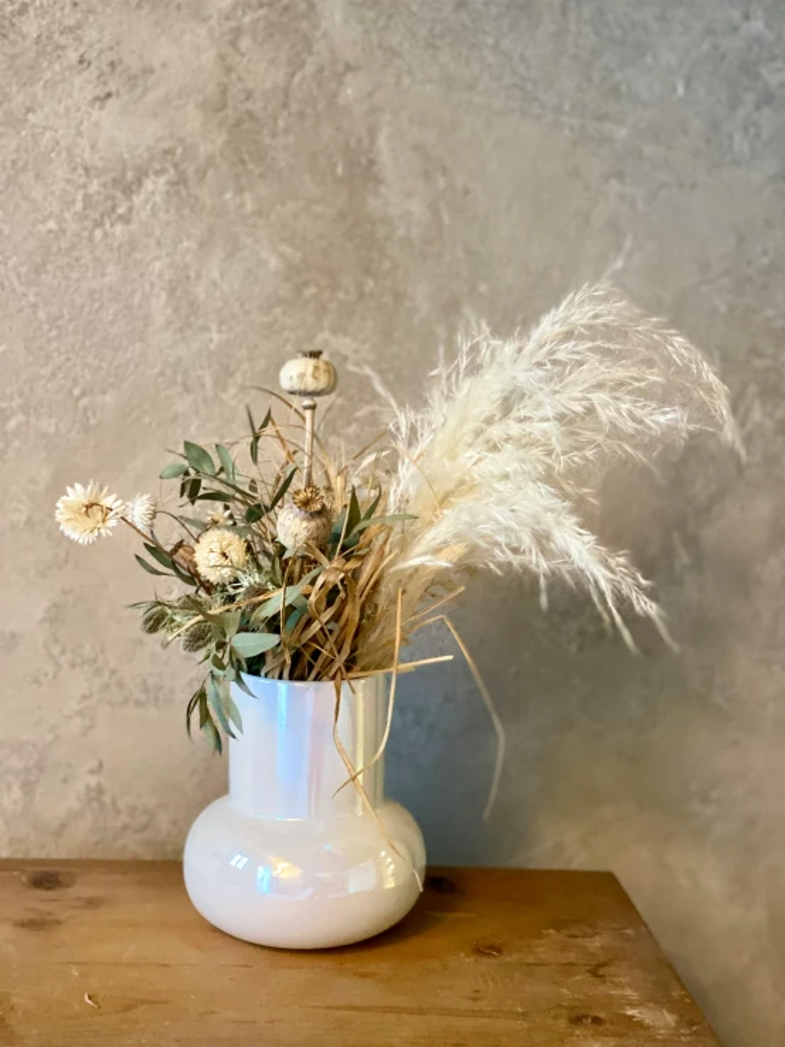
the vase rounded base at 302,876 actual length - 16.8 cm
width across the vase neck at 306,748 - 10.6 cm
the dried white flower at 88,512 breadth - 4.6 cm
the glossy ceramic vase at 303,823 width, estimated - 15.9 cm
